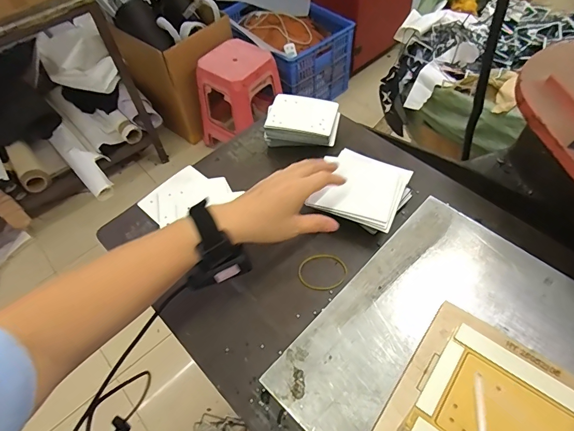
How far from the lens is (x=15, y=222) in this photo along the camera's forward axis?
5.305ft

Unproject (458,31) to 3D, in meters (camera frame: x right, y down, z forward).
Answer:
(0.486, -0.521, 1.068)

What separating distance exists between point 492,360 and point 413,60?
1.009 metres

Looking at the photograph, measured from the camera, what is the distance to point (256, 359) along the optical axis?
0.428 metres

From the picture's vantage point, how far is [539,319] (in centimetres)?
40.5

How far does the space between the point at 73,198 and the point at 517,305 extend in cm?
191.8

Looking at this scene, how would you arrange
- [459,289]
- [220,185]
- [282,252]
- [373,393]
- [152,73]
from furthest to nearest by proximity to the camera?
[152,73] > [220,185] > [282,252] > [459,289] > [373,393]

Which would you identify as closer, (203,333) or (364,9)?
(203,333)

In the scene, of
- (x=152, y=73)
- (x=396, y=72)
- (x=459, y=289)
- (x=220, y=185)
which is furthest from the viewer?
(x=152, y=73)

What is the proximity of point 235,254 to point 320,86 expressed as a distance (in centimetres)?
185.5

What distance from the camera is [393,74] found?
1.206 metres

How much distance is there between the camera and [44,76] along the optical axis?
1859 mm

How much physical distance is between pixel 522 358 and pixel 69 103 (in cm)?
201.5

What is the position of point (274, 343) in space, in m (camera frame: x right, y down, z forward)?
(-0.015, 0.149, 0.439)

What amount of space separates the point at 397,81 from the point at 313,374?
1034 mm

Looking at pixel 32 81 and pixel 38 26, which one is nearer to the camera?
pixel 38 26

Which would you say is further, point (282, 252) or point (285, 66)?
point (285, 66)

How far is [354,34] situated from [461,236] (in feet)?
6.158

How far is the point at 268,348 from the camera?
435 millimetres

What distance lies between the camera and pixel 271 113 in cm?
58.8

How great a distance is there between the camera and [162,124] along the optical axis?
6.053ft

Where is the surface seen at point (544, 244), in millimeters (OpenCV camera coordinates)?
(342, 39, 499)

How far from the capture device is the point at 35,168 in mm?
1651
